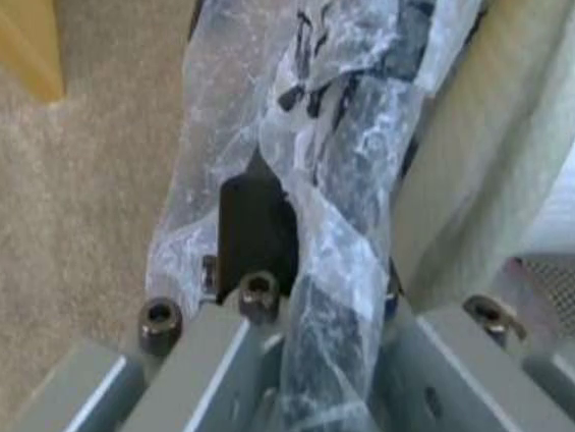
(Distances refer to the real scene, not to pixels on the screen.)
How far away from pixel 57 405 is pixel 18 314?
43.6 cm

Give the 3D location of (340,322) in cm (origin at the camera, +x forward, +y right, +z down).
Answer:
(9.7, 1.0, 1.5)

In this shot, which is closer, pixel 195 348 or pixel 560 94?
pixel 195 348

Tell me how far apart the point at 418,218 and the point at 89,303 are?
38.8 cm

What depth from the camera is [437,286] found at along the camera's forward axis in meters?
0.134

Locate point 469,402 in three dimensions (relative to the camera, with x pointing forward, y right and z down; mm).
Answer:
(84, 29, 22)

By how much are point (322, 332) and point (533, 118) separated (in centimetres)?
6.6

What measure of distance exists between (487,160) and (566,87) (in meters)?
0.021

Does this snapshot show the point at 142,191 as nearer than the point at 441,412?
No

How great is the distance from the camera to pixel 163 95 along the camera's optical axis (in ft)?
1.578

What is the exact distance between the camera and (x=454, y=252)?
13.1 centimetres

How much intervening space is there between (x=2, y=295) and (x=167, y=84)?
22.1cm

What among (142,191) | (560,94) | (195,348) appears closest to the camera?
(195,348)

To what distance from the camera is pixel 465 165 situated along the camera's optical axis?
131 millimetres

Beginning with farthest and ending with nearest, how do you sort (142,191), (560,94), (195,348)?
(142,191) > (560,94) > (195,348)

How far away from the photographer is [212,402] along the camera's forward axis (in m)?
0.080

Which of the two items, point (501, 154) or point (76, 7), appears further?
point (76, 7)

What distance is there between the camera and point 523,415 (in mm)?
79

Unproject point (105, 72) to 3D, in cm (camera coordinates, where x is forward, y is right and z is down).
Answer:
(48.4, -18.6, -10.9)

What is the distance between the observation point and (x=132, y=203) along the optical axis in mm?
467

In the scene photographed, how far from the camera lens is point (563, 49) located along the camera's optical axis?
11.9 centimetres

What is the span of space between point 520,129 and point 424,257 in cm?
3.3

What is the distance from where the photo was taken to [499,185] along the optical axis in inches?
4.90
